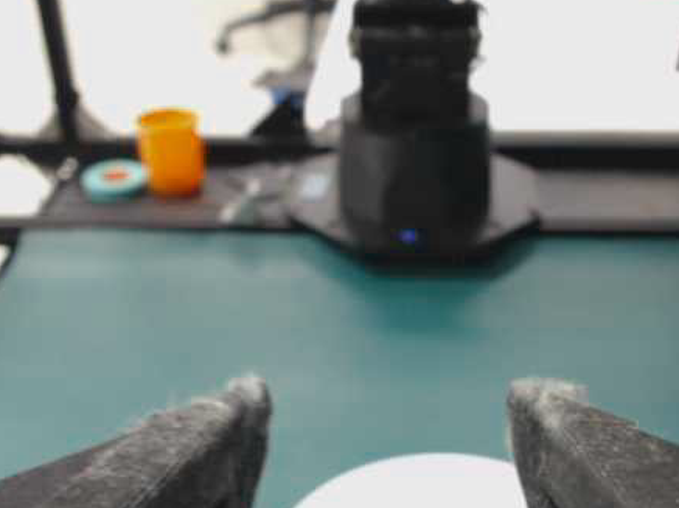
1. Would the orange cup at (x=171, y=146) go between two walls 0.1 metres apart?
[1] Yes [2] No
1
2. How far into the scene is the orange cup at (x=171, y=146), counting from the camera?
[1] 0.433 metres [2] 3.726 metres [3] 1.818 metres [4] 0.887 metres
4
